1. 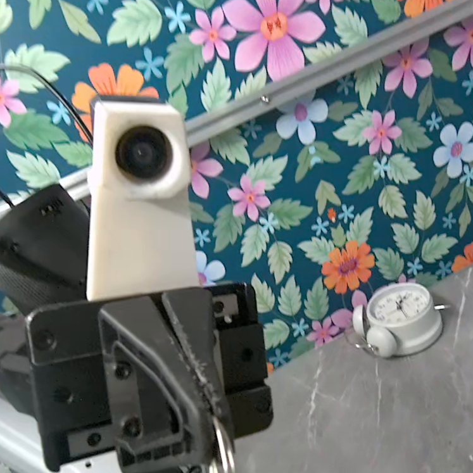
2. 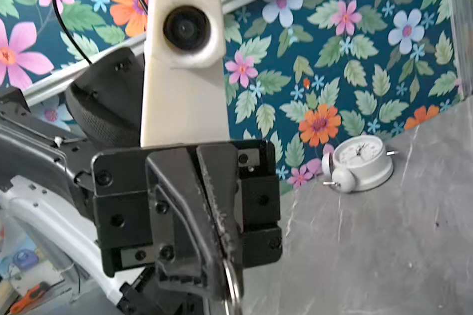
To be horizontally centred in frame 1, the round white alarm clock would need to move left.
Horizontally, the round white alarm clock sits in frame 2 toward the right.
